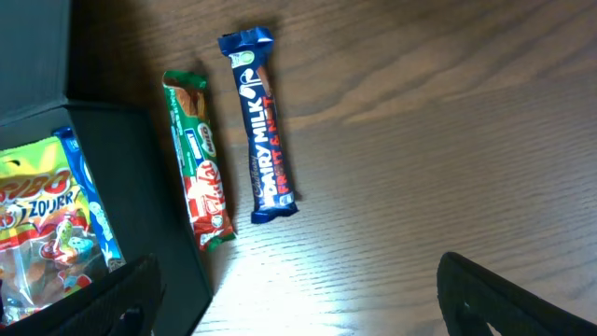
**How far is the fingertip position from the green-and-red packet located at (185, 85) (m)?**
~0.180 meters

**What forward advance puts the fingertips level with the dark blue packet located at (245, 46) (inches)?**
~6.4 inches

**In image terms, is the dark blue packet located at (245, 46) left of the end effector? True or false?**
true

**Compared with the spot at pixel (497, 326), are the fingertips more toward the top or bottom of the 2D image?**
top

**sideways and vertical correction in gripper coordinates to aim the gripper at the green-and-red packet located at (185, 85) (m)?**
0.083 meters left; 0.033 meters up

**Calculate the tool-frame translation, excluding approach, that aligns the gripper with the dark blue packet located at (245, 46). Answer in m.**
0.037 meters left; 0.060 meters up

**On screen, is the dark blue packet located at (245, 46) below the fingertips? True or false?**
false

